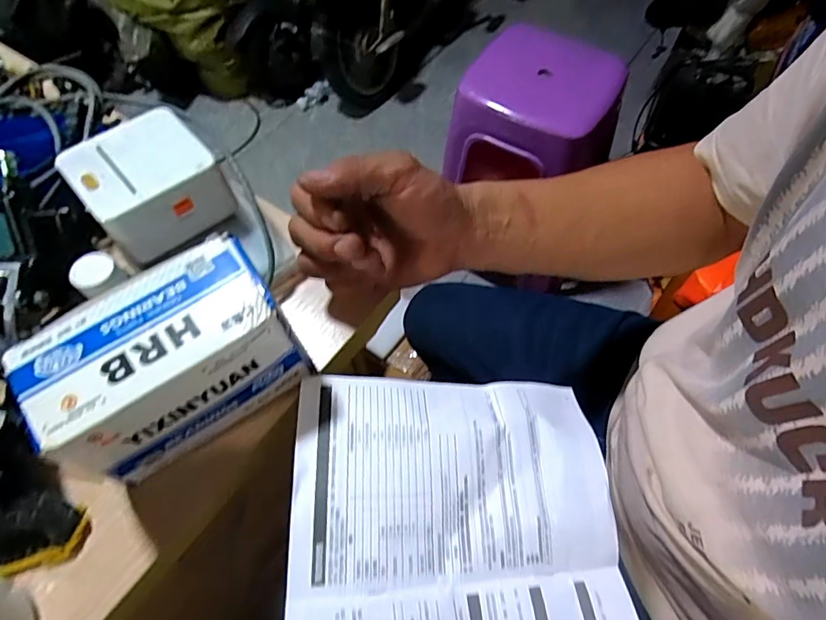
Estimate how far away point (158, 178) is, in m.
0.35
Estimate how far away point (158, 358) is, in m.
0.26
